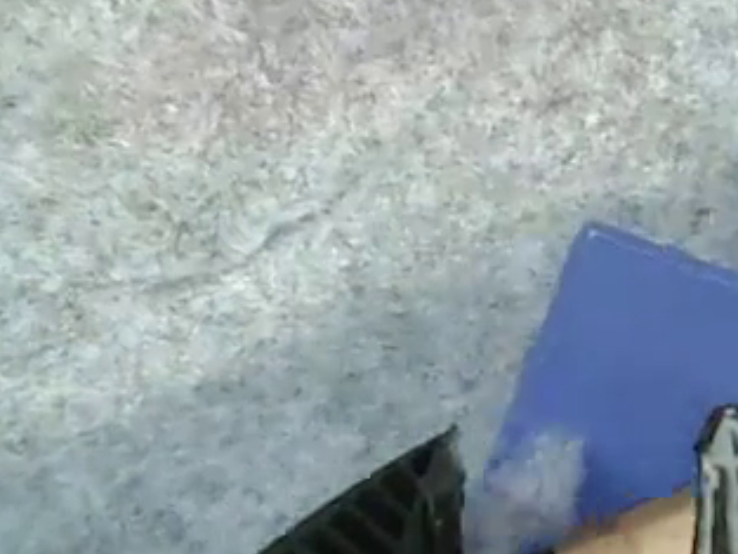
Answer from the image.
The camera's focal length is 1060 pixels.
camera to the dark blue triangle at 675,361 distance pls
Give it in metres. 0.123 m from the camera.
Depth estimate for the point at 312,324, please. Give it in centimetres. 14.8 cm.
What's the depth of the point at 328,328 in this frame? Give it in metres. 0.148 m from the camera.
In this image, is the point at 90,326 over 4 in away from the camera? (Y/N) Y
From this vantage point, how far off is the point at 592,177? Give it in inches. That's 5.5 in.
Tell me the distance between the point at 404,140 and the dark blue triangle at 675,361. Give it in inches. Estimated: 1.9 in.
